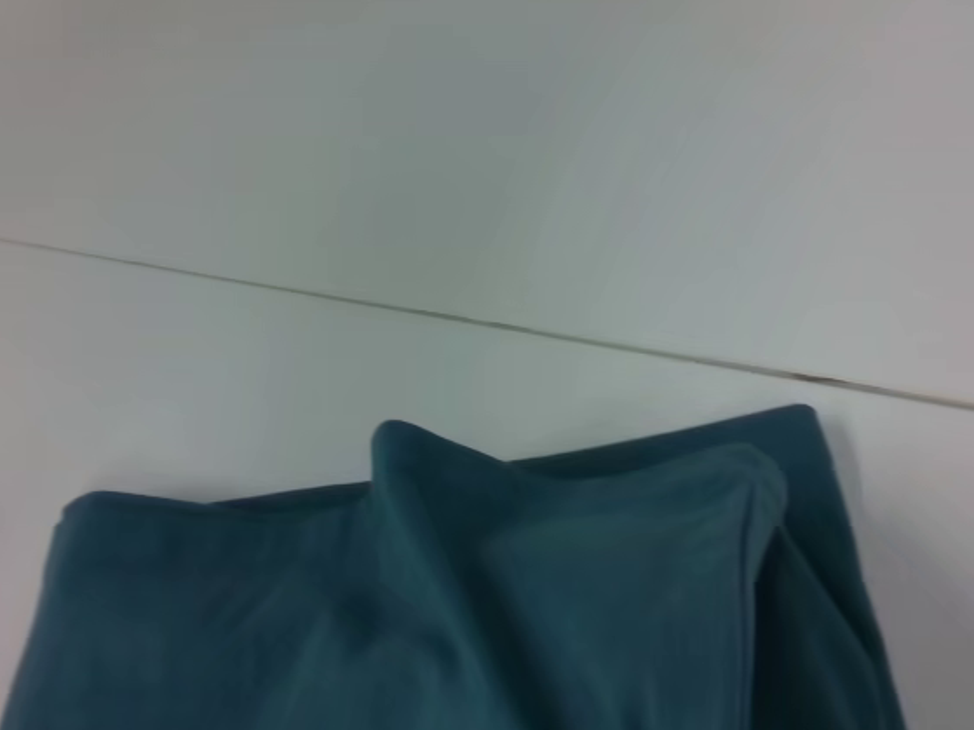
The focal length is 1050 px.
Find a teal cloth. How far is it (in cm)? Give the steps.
Location: (464, 547)
Edges: (46, 577), (859, 577)
Apparent span = 859 - 46 = 813 px
Physical span ≈ 26.2 cm
Distance from the camera = focal length * physical span / apparent span = 1050 * 26.2 / 813 = 33.8 cm
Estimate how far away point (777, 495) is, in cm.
30.2
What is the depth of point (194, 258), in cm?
45.8
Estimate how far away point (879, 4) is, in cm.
44.6
